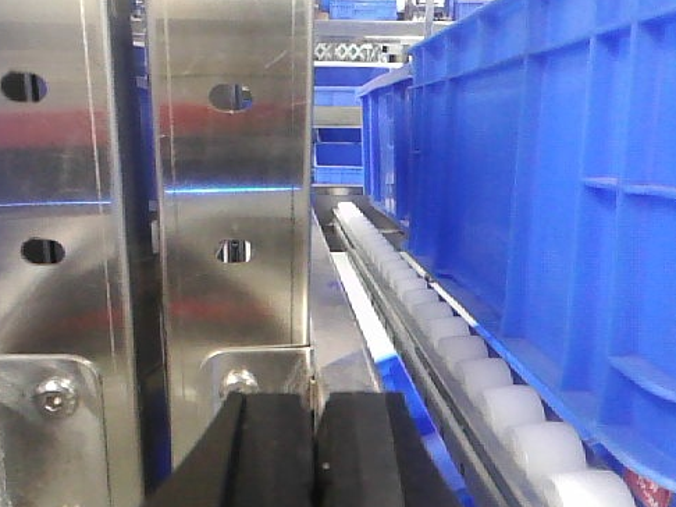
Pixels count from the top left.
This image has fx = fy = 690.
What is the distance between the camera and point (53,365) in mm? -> 220 millimetres.
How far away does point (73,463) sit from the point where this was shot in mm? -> 229 millimetres.
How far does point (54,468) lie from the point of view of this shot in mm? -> 228 millimetres.
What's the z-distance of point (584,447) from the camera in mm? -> 287 millimetres.
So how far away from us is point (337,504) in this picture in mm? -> 83 millimetres.
